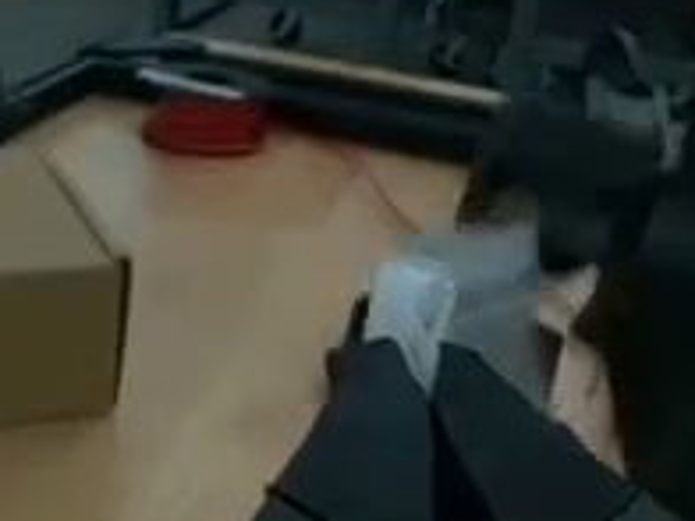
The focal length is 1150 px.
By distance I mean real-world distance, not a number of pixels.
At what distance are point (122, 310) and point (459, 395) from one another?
255 millimetres

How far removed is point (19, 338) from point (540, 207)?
0.165 meters

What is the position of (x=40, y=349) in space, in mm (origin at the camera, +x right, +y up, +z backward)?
(-88, -25, -329)

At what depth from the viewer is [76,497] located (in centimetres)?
31.0

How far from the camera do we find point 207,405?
0.365 metres

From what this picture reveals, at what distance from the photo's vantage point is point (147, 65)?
2.167 feet

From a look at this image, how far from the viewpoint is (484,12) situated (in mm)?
3387

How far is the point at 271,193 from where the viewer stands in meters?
0.552

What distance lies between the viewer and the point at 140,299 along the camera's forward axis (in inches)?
16.85

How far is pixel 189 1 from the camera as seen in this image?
3576mm

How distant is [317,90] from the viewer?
0.661 meters

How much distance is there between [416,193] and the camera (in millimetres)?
579

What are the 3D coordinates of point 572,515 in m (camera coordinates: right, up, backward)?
(0.014, -0.016, -0.073)

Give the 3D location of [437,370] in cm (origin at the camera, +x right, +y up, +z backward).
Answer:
(0.8, -0.9, -10.0)
